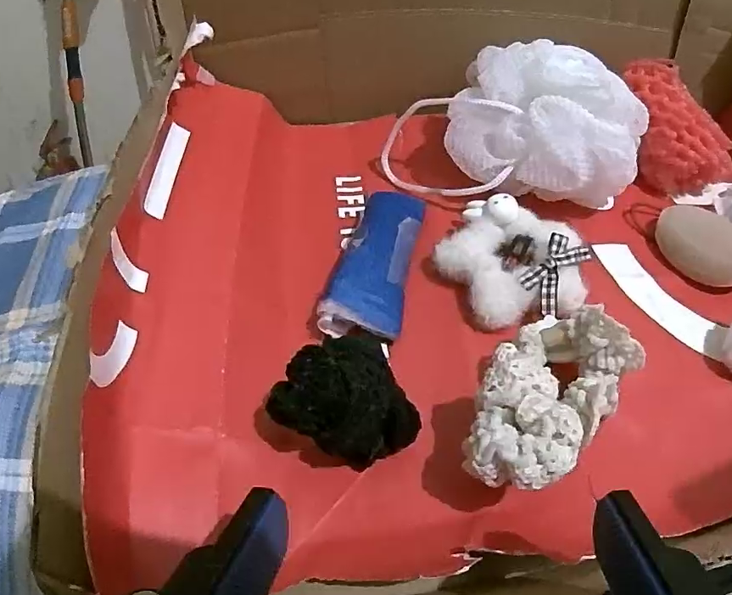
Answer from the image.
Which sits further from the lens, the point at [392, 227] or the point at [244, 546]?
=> The point at [392, 227]
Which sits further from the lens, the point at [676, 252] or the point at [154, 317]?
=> The point at [676, 252]
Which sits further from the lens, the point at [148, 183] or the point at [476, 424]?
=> The point at [148, 183]
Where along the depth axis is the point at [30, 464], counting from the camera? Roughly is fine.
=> 164 mm
